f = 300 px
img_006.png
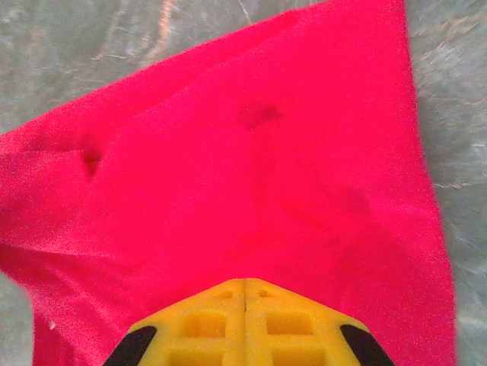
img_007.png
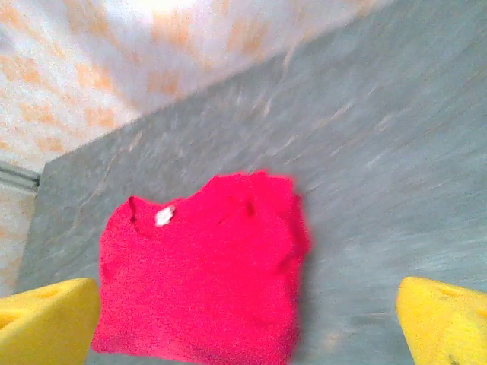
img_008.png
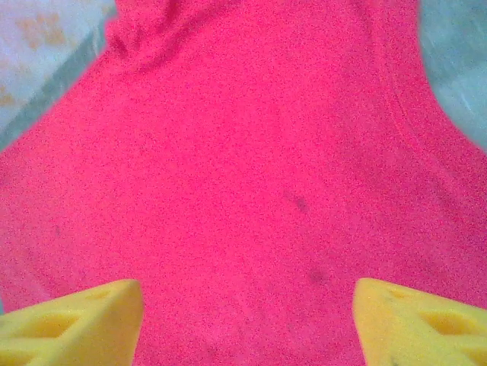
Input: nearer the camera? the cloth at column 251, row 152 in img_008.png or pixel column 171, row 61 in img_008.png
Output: The cloth at column 251, row 152 in img_008.png, by the look of it.
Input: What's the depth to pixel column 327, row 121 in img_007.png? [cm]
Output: It's about 32.3 cm away.
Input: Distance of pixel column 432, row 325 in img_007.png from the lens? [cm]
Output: Approximately 7.7 cm.
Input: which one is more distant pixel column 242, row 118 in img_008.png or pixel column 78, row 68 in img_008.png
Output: That would be pixel column 78, row 68 in img_008.png.
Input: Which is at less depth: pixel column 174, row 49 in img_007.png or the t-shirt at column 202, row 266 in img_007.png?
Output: Pretty sure it's the t-shirt at column 202, row 266 in img_007.png.
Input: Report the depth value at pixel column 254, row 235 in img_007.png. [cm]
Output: Somewhere near 28.2 cm.
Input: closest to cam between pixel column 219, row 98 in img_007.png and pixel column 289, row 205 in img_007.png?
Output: Pixel column 289, row 205 in img_007.png.
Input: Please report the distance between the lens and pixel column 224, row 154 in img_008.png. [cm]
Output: I'd say 27.9 cm.
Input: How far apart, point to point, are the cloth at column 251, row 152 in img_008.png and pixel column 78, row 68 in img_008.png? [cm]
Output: Looks like 27.7 cm.
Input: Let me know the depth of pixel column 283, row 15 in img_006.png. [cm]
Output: Maybe 13.3 cm.
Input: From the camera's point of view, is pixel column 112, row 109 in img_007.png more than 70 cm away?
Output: Nope.
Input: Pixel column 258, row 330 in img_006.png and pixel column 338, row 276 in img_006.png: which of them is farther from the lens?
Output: Pixel column 338, row 276 in img_006.png is deeper.
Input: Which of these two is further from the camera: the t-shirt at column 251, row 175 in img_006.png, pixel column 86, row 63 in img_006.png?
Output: Pixel column 86, row 63 in img_006.png.
